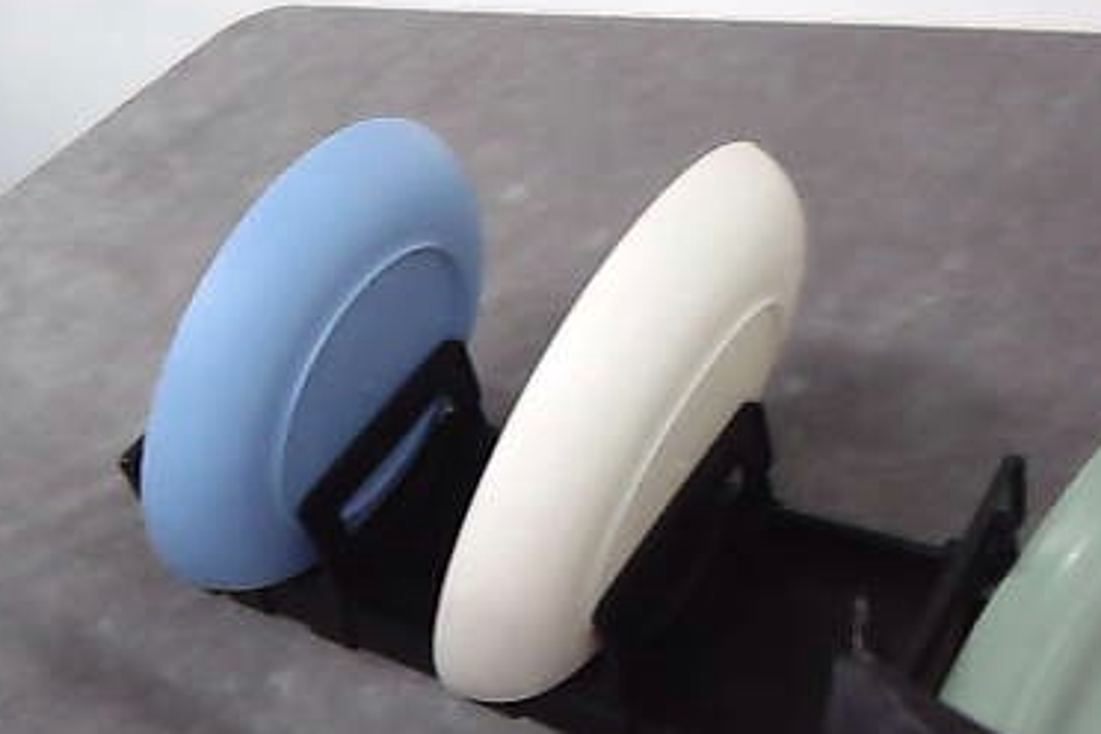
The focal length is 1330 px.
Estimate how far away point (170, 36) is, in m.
1.250
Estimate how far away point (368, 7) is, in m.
1.055
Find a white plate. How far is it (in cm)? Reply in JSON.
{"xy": [625, 424], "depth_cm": 34.9}
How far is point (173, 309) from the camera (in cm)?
79.6
